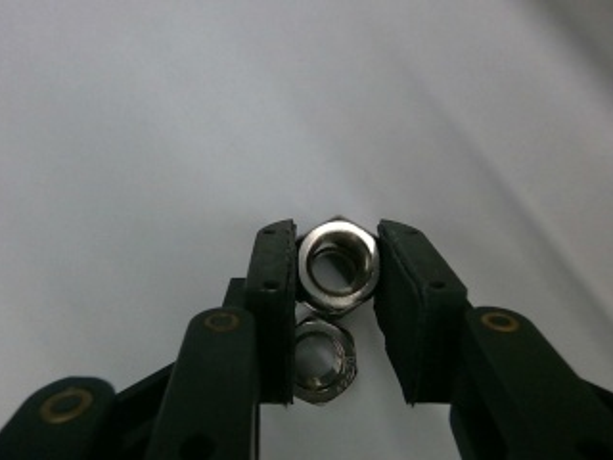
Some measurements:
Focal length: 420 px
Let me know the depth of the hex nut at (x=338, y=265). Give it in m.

0.109 meters

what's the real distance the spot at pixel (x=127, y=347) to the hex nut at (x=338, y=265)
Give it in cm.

6.4 centimeters

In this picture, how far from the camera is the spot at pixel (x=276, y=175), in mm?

125 millimeters

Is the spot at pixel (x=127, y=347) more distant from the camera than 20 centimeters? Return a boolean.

false

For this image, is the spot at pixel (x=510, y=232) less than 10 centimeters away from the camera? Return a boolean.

false

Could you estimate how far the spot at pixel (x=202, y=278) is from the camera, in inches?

4.7 inches

